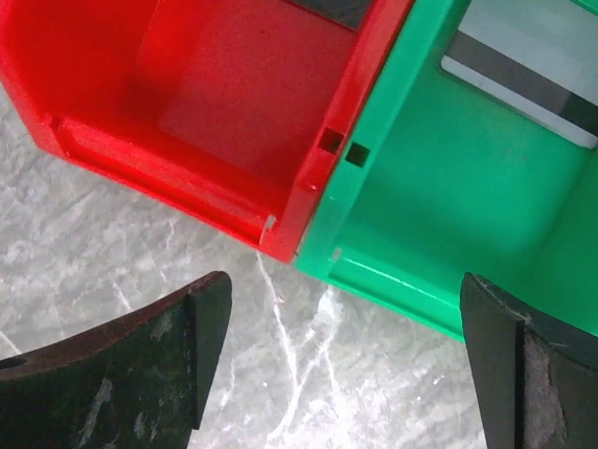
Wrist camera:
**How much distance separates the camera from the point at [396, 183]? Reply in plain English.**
Seen from the camera, the point at [396, 183] lies at a depth of 22cm.

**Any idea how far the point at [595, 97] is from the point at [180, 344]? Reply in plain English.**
The Euclidean distance from the point at [595, 97] to the point at [180, 344] measures 21cm.

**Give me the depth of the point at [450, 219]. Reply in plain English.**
From the lens, the point at [450, 219] is about 22cm away.

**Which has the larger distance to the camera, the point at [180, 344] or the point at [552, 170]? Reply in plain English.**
Of the point at [180, 344] and the point at [552, 170], the more distant from the viewpoint is the point at [552, 170].

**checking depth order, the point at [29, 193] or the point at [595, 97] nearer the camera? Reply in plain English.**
For the point at [29, 193] versus the point at [595, 97], closer to the camera is the point at [595, 97].

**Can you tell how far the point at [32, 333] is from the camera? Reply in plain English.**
Along the camera's viewing axis, the point at [32, 333] is 26cm out.

